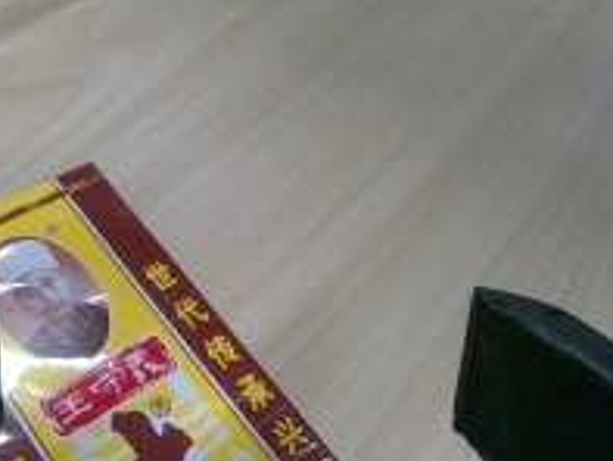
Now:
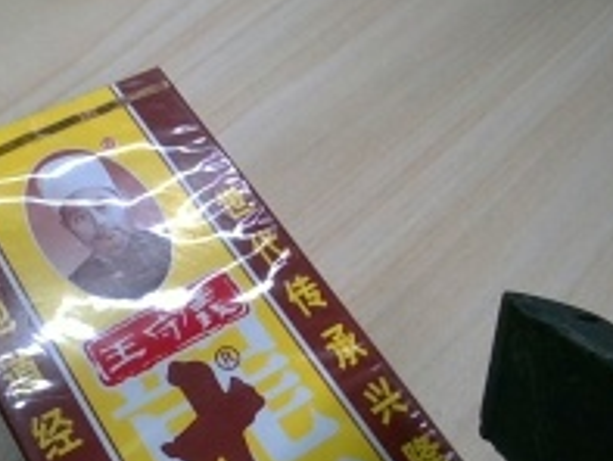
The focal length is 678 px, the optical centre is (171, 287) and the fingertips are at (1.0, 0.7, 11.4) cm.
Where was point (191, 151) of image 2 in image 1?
[122, 233]
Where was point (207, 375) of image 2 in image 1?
[144, 422]
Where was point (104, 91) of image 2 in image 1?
[46, 185]
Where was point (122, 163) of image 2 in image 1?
[65, 246]
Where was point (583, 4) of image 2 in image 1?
[445, 91]
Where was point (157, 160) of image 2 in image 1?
[93, 242]
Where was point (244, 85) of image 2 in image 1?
[164, 170]
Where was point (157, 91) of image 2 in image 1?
[91, 183]
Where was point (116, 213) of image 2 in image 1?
[62, 289]
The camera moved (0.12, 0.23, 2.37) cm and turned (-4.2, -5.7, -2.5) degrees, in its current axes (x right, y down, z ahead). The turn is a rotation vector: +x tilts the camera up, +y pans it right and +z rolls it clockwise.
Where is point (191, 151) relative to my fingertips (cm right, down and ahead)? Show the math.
Match in image 1: (122, 233)
Lens distortion: small
Without the rotation = (122, 233) rotated by (4.2, 5.7, 2.5) degrees = (193, 182)
Parallax in y = 182 - 151 = 31 px
Pixels from centre = 182 - 287 = -105 px
Depth = (focal length * move down - pixels from centre * move ahead) / parallax = (678 * 0.23 - (-105) * 2.37) / 31 = (155.94 - (-248.85)) / 31 = 404.79 / 31 = 13.1 cm
Right of the camera = (x - centre x) * depth / focal length = (191 - 171) * 13.1 / 678 = 0.4 cm
Down from the camera = (y - centre y) * depth / focal length = (151 - 287) * 13.1 / 678 = -2.6 cm
From the fingertips = (right, down, depth) - fingertips = (0.4, -2.6, 13.1) - (1.0, 0.7, 11.4) = (-0.6, -3.3, 1.7) cm
Between the fingers? no
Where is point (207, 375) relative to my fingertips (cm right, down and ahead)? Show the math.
Match in image 1: (144, 422)
Lens distortion: small
Without the rotation = (144, 422) rotated by (4.2, 5.7, 2.5) degrees = (207, 371)
Parallax in y = 371 - 375 = -4 px, too small to triangulate
Estimated depth ~ 10.8 cm
Right of the camera = (x - centre x) * depth / focal length = (207 - 171) * 10.8 / 678 = 0.6 cm
Down from the camera = (y - centre y) * depth / focal length = (375 - 287) * 10.8 / 678 = 1.4 cm
From the fingertips = (right, down, depth) - fingertips = (0.6, 1.4, 10.8) - (1.0, 0.7, 11.4) = (-0.4, 0.7, -0.6) cm
Between the fingers? yes
